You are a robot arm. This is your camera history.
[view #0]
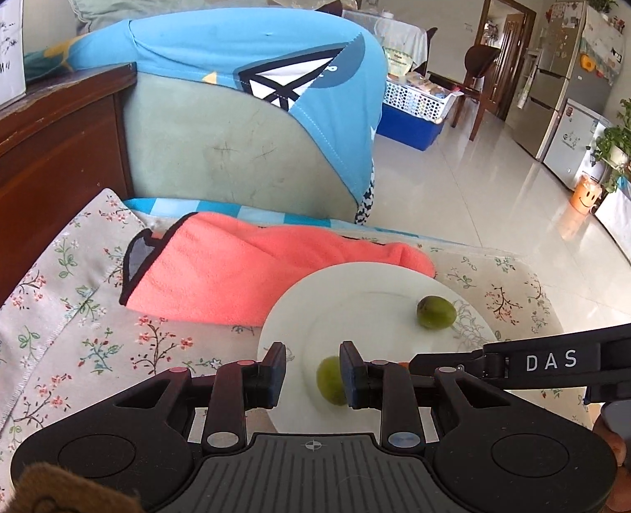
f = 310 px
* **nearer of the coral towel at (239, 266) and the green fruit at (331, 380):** green fruit
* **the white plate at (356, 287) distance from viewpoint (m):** 0.268
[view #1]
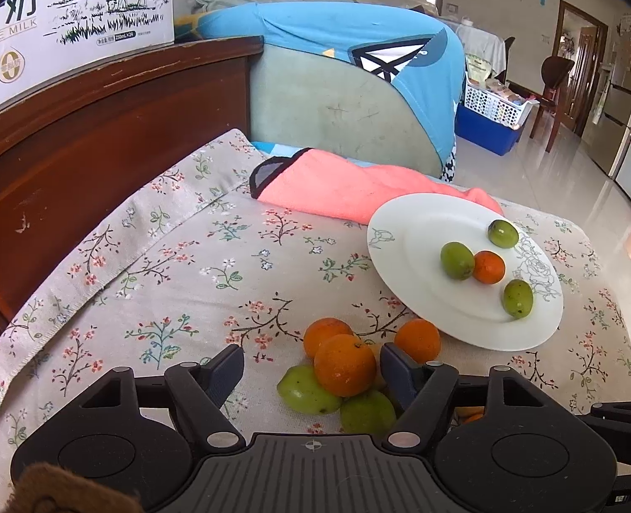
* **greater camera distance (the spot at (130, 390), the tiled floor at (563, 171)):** tiled floor at (563, 171)
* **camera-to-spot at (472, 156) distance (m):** 1.415
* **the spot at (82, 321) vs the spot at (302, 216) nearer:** spot at (82, 321)
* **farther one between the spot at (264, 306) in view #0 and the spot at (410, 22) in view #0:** spot at (410, 22) in view #0
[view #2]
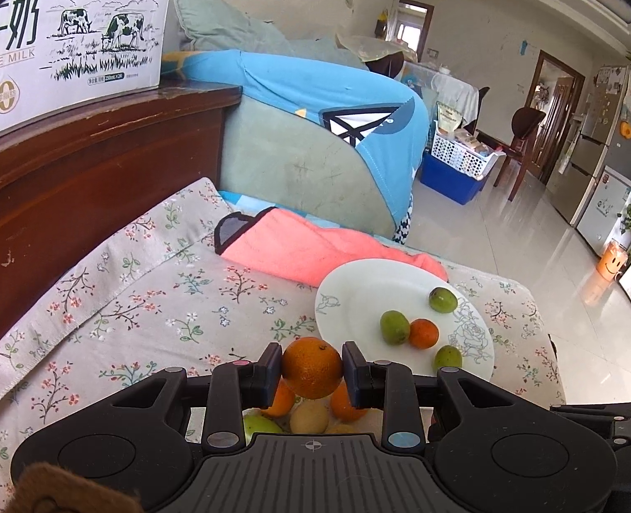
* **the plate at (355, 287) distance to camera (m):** 0.340
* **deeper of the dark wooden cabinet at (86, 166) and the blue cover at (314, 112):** blue cover
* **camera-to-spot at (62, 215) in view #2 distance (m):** 0.222
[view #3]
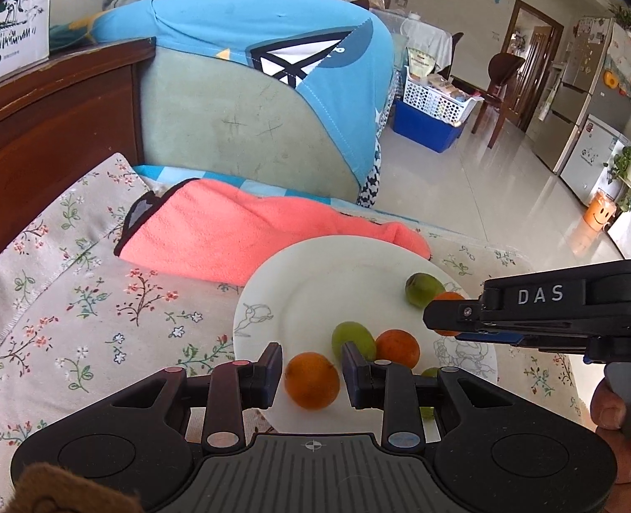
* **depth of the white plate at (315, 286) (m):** 0.245
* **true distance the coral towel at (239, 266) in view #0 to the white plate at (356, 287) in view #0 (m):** 0.101
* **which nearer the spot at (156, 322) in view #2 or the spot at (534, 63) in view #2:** spot at (156, 322) in view #2
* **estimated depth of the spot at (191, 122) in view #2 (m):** 0.372
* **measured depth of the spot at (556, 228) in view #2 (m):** 2.076
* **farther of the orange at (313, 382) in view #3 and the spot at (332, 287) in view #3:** spot at (332, 287) in view #3
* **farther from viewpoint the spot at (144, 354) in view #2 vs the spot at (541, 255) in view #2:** spot at (541, 255) in view #2
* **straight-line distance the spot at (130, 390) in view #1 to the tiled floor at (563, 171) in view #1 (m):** 2.399
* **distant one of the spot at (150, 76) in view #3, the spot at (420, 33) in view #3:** spot at (420, 33) in view #3
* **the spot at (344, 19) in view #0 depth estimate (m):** 0.253
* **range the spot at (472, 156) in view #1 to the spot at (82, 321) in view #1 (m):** 1.683
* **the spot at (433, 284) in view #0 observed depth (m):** 0.281
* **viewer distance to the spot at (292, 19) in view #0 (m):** 0.246
